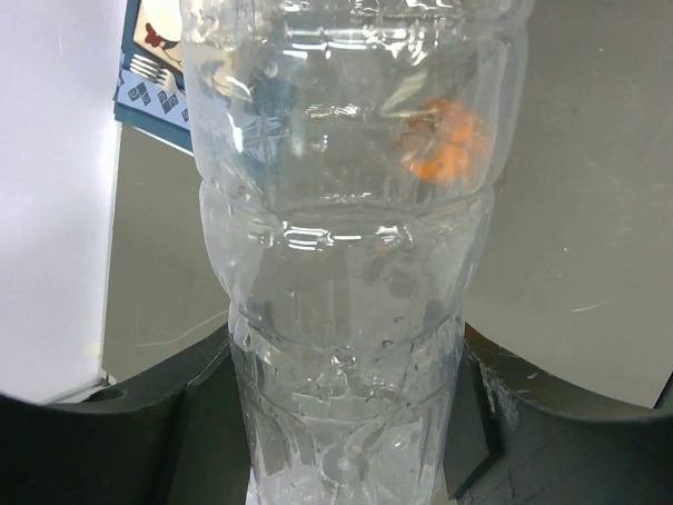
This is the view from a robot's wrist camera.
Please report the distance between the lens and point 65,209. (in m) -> 0.640 meters
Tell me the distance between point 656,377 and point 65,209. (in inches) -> 29.0 inches
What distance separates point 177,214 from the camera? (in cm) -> 59.5 centimeters
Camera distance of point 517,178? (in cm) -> 36.7 centimeters
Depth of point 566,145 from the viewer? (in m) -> 0.344 meters
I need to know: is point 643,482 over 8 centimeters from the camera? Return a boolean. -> false
